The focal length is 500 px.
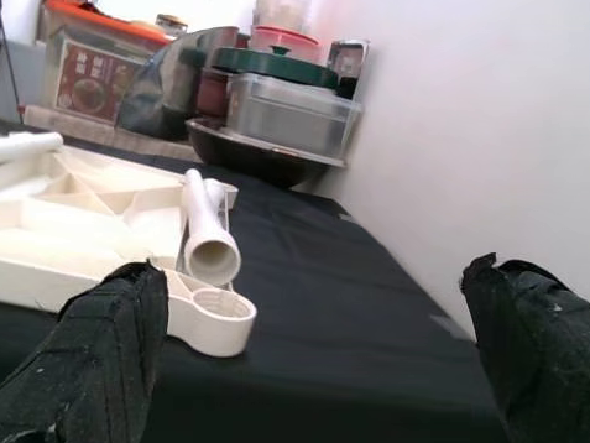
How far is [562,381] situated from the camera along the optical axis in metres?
0.072

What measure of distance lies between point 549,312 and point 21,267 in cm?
36.4

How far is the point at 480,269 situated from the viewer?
0.099 m

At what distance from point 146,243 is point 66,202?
0.129 meters

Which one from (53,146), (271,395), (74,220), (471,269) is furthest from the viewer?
(53,146)

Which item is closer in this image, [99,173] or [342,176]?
[99,173]

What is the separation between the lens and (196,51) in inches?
57.02

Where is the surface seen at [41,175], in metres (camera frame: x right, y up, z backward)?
(-0.366, 0.067, -0.701)

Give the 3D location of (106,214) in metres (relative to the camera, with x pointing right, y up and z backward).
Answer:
(-0.222, 0.008, -0.576)

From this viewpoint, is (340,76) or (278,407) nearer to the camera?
(278,407)

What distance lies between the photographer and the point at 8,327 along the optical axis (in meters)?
0.336

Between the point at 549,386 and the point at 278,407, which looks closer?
the point at 549,386

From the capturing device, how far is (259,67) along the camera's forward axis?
3.713 ft

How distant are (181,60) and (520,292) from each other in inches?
57.92

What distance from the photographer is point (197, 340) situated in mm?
381

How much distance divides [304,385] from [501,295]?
320mm

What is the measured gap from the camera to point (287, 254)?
2.259ft

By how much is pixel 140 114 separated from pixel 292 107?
53.1 centimetres

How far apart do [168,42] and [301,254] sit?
0.949m

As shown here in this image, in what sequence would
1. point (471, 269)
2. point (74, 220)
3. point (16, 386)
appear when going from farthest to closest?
point (74, 220) > point (471, 269) > point (16, 386)

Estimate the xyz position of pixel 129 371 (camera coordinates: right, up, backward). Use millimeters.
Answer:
(-27, -25, -80)

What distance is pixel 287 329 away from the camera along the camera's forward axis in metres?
0.468

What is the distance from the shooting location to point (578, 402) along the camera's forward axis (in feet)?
0.226
